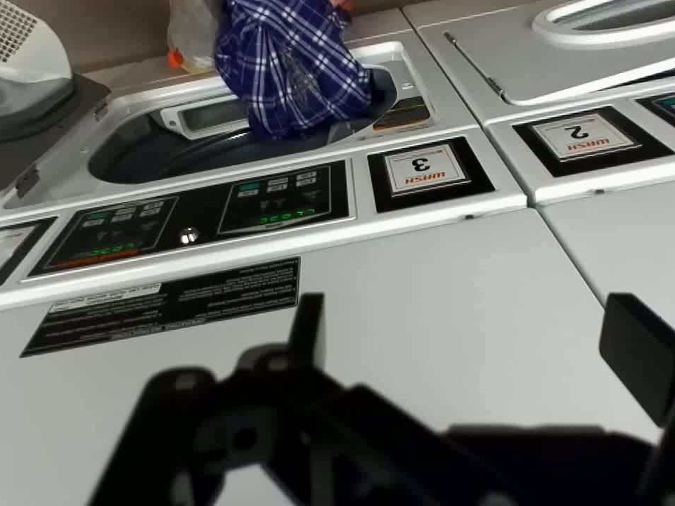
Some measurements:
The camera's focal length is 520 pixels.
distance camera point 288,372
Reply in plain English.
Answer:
Around 114 millimetres.
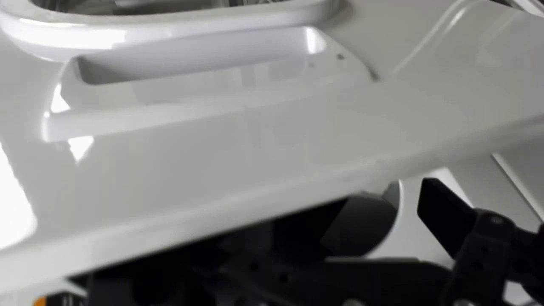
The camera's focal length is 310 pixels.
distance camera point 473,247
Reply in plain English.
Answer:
Around 94 millimetres.
